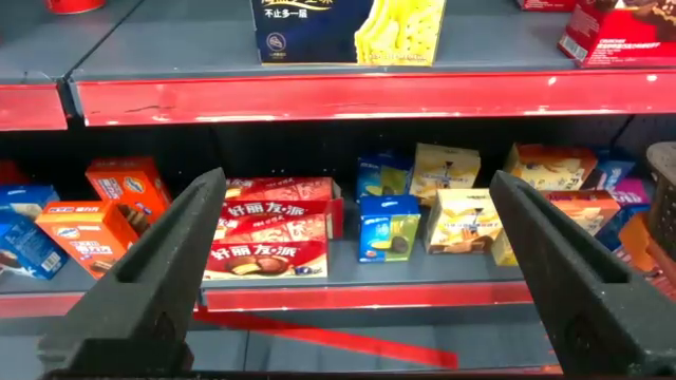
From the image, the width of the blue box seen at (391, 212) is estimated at 0.095 metres.
